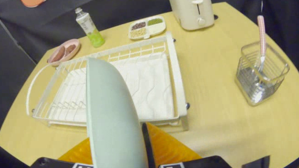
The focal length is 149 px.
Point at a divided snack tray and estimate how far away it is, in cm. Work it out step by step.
Pixel: (147, 28)
Edges: (128, 33), (166, 23)
Size in pixels = sqrt((166 - 128)**2 + (33 - 23)**2) = 39 px
Actual size ~ 18.0 cm
Depth = focal length * actual size / size in pixels = 149 * 18.0 / 39 = 68.8 cm
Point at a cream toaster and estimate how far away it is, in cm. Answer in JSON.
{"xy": [191, 5], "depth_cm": 41.8}
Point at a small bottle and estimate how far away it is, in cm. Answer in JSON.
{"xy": [89, 28], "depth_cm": 61.2}
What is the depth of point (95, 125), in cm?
8.3
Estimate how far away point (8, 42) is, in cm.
82.1
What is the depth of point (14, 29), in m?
0.84
